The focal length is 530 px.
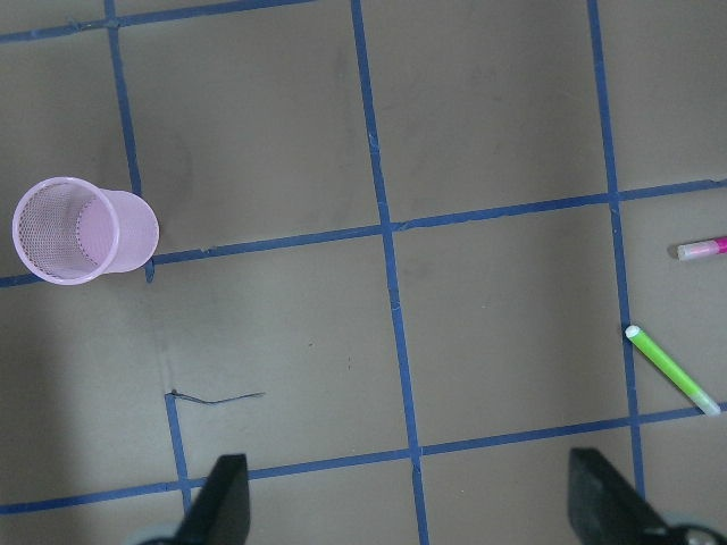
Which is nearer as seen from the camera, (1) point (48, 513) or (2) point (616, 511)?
(2) point (616, 511)

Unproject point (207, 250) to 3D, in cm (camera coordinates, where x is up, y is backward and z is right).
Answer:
(2.3, -54.2, -16.3)

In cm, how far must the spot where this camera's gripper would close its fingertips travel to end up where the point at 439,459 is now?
43.3

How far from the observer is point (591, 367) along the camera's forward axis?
0.56 m

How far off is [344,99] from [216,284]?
230mm

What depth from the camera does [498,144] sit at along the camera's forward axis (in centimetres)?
54.1

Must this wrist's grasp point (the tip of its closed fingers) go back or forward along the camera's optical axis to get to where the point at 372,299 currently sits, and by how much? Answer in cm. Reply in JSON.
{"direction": "forward", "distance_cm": 39.0}

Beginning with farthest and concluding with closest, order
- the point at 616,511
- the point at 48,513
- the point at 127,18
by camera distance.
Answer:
the point at 48,513, the point at 127,18, the point at 616,511

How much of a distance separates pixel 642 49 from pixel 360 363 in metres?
0.43

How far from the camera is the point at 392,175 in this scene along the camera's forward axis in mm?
541

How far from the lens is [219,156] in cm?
53.6

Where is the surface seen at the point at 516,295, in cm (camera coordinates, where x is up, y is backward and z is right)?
(-2.4, -55.3, 15.7)

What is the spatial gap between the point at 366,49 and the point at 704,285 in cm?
43.0

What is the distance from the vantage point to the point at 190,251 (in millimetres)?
542

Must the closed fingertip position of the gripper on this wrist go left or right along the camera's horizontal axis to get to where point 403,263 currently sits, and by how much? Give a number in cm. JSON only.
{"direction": "right", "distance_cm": 2.8}

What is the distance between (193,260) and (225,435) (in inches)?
7.35

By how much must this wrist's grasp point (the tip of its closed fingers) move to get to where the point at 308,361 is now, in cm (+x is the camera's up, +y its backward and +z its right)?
(-3.6, -39.3, -7.2)

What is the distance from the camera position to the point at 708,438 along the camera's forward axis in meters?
0.57

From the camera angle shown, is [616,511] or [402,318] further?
[402,318]

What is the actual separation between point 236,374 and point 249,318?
0.06 m

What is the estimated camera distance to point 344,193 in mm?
541

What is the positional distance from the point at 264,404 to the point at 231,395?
0.04m

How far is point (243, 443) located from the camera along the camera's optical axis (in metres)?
0.56

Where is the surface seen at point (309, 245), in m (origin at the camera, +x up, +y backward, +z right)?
(0.028, -0.544, -0.058)

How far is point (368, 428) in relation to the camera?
0.56 m

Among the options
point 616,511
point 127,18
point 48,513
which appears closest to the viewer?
point 616,511
